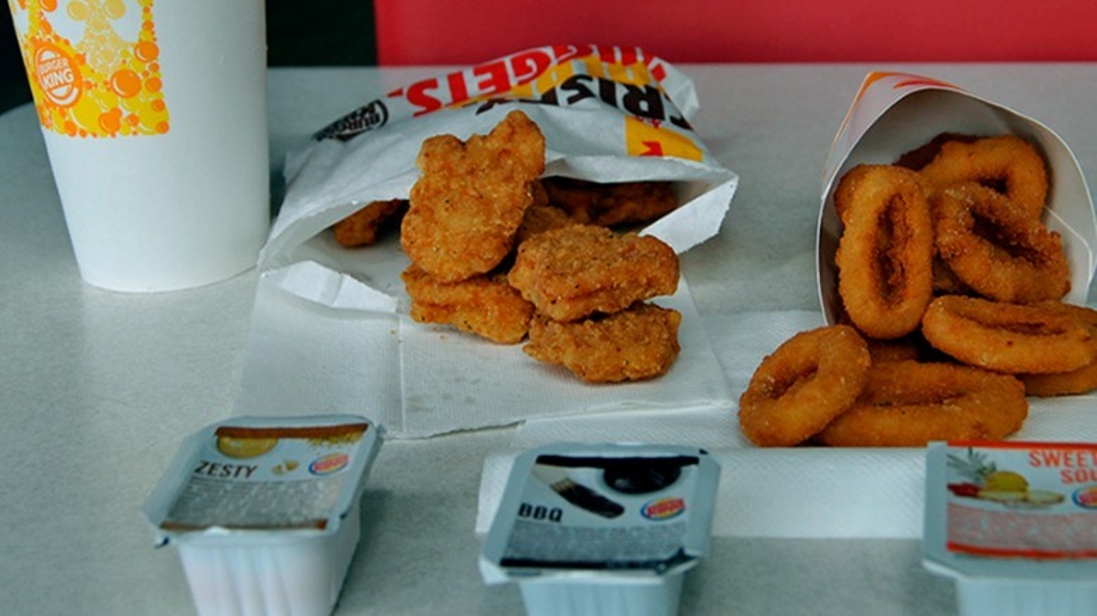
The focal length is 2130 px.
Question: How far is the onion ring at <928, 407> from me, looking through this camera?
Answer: approximately 56.1 centimetres

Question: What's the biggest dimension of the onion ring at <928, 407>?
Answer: approximately 5.6 centimetres

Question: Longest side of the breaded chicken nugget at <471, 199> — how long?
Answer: approximately 5.6 centimetres

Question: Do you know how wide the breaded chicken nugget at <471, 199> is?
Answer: approximately 3.6 centimetres

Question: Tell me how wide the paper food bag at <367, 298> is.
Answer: approximately 11.5 centimetres

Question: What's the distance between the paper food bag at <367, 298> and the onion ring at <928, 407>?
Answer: approximately 18.6 centimetres

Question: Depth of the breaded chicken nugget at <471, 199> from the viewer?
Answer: approximately 63.6 centimetres

